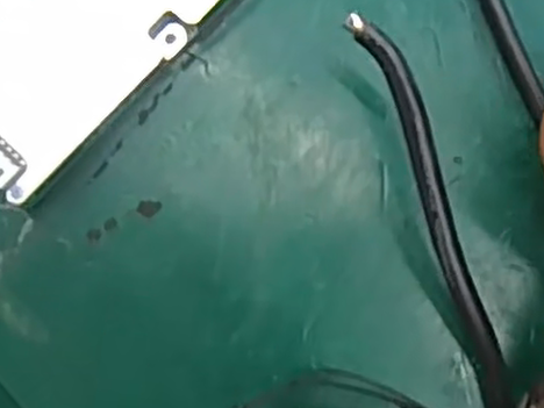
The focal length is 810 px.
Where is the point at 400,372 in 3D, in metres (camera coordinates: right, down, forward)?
(0.033, 0.043, 0.211)

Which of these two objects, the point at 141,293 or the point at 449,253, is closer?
the point at 449,253

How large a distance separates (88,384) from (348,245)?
7.7 cm

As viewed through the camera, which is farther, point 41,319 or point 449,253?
point 41,319

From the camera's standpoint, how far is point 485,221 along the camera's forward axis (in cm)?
21.3

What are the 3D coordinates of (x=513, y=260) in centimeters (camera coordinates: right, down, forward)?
(6.2, 1.5, 21.3)

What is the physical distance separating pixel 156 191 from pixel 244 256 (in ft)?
0.10

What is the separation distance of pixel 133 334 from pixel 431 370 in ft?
0.26

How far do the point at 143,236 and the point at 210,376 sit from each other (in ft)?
0.13

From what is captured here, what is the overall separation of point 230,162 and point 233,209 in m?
0.01

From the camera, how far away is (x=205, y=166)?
0.21 m

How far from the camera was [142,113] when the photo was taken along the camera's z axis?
21.5 centimetres

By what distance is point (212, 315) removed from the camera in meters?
0.21

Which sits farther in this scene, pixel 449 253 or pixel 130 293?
pixel 130 293

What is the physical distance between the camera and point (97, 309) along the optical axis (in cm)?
21.3

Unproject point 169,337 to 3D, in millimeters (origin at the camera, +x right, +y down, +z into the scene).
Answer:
(-27, 35, 213)

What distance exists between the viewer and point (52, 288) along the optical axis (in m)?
0.21

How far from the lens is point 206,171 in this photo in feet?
0.70

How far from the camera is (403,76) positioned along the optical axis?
0.18 metres

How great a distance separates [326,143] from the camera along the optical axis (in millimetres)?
213
